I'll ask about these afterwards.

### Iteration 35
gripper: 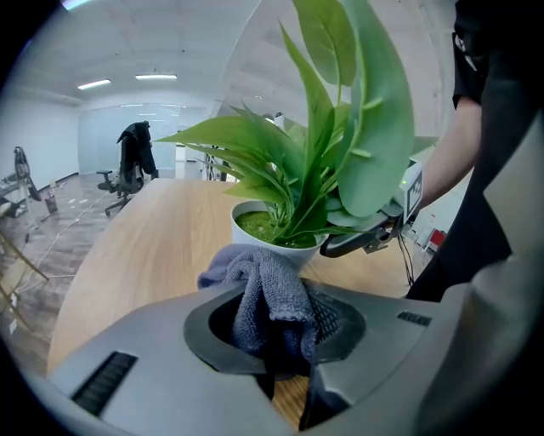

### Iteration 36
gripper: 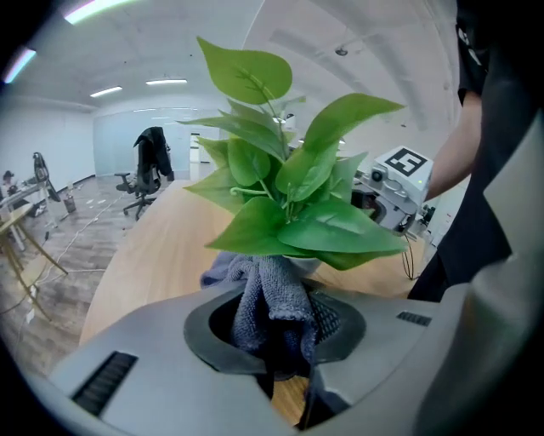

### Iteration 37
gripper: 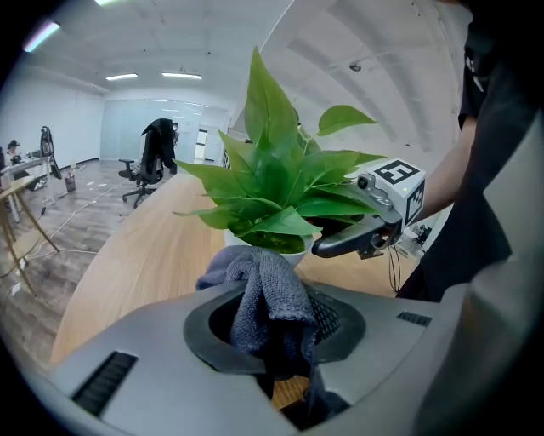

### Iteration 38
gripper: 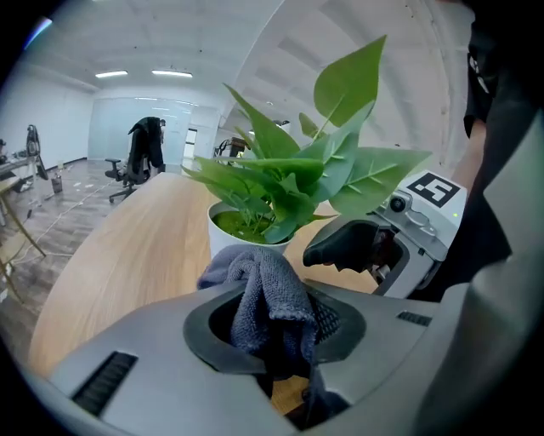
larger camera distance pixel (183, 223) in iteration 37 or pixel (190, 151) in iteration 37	pixel (190, 151) in iteration 37
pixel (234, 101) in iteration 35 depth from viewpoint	4.08 m
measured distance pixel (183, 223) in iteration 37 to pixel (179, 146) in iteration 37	5.12 m
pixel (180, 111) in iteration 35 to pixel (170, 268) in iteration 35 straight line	6.04 m
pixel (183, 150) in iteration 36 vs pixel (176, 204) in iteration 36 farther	pixel (183, 150) in iteration 36
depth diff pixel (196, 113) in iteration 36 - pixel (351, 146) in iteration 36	-1.37 m
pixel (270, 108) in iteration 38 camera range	4.34 m
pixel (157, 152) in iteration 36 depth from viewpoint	1.19 m
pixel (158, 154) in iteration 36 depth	1.21 m
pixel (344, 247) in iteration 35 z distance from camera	0.15 m
